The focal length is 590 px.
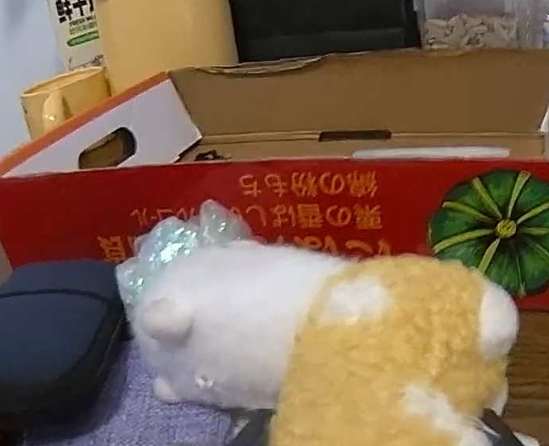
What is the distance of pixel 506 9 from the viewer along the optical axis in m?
0.51

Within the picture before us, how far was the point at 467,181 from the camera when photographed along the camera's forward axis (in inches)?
8.27

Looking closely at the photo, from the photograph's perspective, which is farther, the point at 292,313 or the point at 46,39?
the point at 46,39

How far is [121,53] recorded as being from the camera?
556mm

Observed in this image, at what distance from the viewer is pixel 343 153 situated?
43.7 cm

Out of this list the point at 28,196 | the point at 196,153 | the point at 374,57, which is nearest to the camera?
the point at 28,196

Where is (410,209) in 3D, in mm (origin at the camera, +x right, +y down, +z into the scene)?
(53, -6, 224)

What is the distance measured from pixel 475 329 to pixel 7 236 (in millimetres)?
287

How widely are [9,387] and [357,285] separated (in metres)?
0.12

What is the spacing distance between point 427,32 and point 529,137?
20.8 cm

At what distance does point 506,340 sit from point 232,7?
0.60 meters

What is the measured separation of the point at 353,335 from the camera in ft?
0.42

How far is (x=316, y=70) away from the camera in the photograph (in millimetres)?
448

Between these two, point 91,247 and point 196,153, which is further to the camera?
point 196,153

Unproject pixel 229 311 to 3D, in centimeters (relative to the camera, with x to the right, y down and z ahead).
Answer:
(-1.3, 2.5, 16.7)

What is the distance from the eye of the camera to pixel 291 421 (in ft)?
0.37

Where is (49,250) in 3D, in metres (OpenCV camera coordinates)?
(-0.128, 0.013, 0.317)

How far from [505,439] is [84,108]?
0.55 meters

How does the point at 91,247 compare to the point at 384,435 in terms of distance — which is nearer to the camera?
the point at 384,435

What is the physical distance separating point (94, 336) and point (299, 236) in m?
0.10

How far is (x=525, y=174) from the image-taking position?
0.20m

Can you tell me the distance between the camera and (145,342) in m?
0.18

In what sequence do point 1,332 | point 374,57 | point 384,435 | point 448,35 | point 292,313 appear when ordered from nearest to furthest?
point 384,435 → point 292,313 → point 1,332 → point 374,57 → point 448,35
